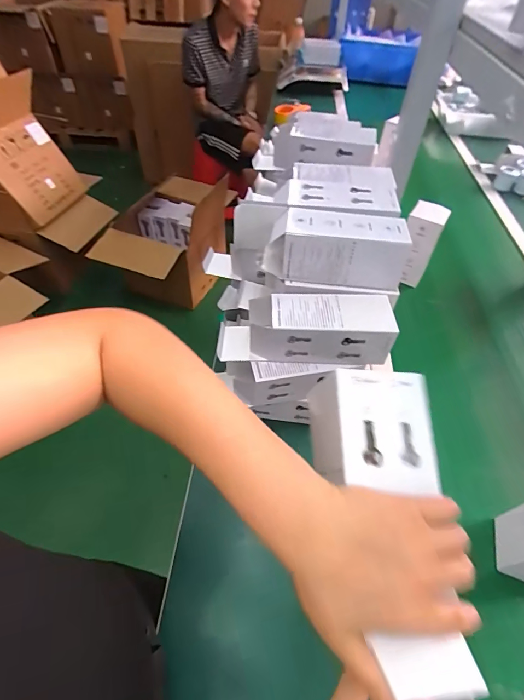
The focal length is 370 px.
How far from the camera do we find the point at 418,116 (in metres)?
0.665

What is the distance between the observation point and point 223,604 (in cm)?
49.6

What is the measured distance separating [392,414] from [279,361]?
0.261 metres

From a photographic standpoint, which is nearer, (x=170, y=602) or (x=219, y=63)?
(x=170, y=602)

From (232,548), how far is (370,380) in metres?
0.383

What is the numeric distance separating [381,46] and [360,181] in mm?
2234

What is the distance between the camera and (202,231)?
164.3cm

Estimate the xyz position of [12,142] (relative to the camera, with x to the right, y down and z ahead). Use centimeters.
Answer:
(-106.8, -88.8, 157.3)

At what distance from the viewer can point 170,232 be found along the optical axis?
1869 mm

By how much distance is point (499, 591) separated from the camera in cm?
48.3

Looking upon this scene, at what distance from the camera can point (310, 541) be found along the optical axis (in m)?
0.203

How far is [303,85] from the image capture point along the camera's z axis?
198.8 centimetres

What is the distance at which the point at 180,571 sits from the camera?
51.4 centimetres

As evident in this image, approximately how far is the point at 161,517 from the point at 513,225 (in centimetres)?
131.6

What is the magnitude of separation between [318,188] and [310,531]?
1.665 feet

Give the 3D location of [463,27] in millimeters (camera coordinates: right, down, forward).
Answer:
(321, -513, 586)

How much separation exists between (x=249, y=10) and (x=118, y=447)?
1973 mm

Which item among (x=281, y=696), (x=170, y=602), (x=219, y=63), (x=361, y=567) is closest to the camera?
(x=361, y=567)

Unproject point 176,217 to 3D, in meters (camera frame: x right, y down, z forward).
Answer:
(-0.425, -0.658, 1.824)

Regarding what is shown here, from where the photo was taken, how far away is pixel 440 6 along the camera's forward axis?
54.7 cm

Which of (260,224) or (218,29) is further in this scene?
(218,29)

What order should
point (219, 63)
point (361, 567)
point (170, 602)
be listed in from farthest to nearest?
point (219, 63) > point (170, 602) > point (361, 567)
